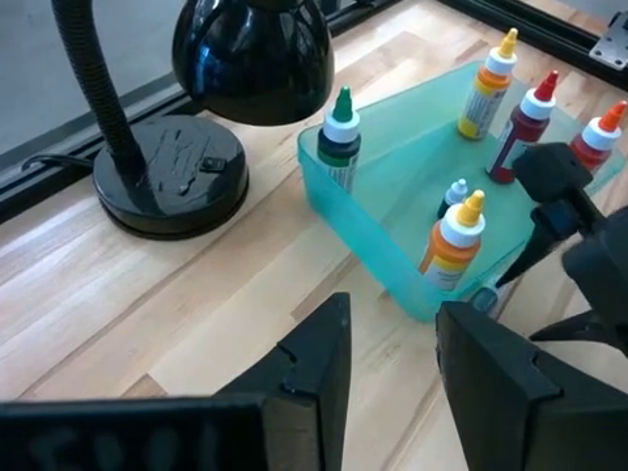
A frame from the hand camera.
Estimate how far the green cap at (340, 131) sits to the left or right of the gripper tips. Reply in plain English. Looks like 26 millimeters left.
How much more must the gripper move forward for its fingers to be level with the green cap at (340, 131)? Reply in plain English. Estimated 236 millimeters.
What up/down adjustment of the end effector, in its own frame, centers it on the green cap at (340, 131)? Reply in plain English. Offset is 23 millimeters up.
